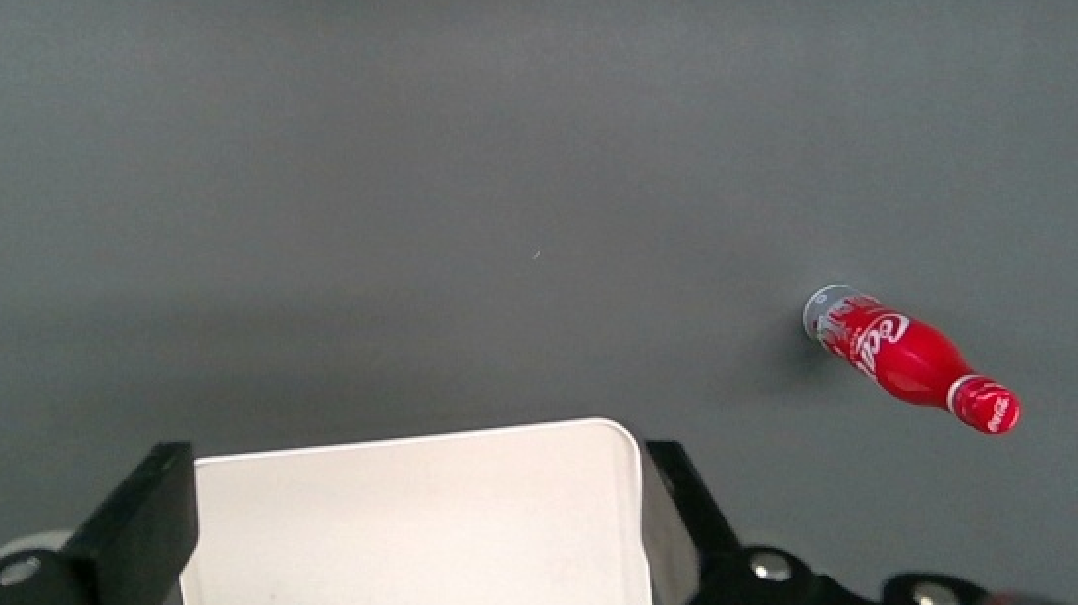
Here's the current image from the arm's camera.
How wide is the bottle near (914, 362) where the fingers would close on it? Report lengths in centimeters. about 4.9 cm
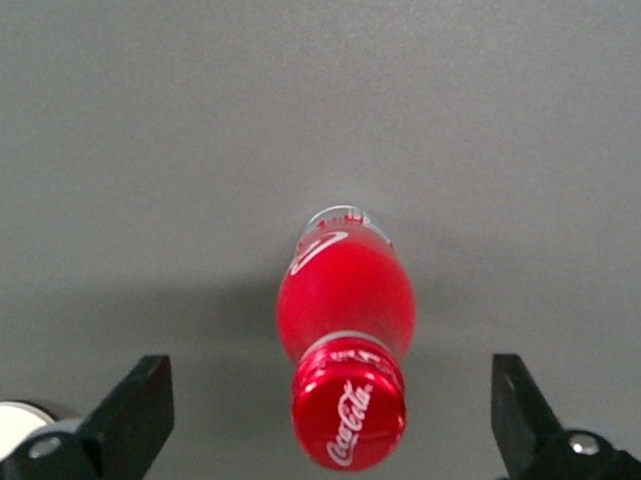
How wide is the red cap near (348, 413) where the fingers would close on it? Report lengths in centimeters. about 2.4 cm
